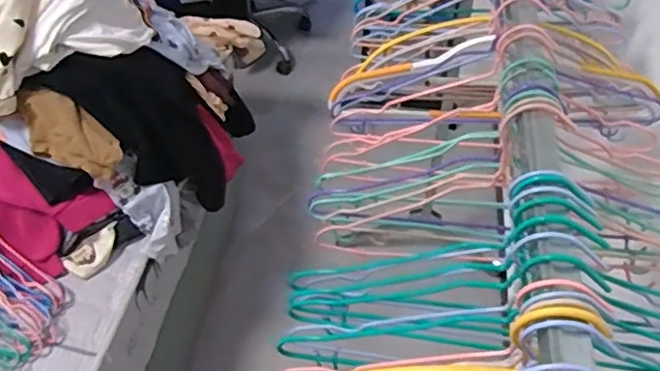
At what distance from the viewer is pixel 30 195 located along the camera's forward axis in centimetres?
108.6

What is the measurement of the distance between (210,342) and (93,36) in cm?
86.9

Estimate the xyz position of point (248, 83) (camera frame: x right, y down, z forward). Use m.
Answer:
(-0.346, -0.432, 2.469)

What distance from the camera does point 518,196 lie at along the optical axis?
45.1 centimetres

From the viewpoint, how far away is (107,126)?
1.11 m

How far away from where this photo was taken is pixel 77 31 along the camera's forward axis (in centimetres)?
102.6

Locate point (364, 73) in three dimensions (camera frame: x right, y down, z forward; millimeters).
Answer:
(46, -150, 791)

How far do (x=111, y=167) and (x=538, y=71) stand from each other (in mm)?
797

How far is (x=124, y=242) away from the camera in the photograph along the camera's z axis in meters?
1.17

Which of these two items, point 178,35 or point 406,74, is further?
point 178,35

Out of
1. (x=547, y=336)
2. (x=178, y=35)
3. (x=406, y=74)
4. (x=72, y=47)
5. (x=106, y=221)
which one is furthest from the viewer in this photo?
(x=178, y=35)

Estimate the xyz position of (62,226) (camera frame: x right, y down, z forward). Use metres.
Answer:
(-0.512, 0.079, 1.097)

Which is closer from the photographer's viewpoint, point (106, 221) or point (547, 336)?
point (547, 336)

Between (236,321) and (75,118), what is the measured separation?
0.74 meters

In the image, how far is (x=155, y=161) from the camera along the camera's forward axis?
45.73 inches

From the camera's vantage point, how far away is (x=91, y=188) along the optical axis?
1127mm

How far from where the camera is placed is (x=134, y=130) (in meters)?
1.16

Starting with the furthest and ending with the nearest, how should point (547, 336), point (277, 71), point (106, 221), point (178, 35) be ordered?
point (277, 71), point (178, 35), point (106, 221), point (547, 336)

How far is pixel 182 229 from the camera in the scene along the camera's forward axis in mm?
1295

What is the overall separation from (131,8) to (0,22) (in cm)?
29.8

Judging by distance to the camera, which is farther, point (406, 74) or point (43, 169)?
point (43, 169)

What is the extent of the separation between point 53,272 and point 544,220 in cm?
100.0

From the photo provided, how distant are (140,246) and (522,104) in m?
0.87
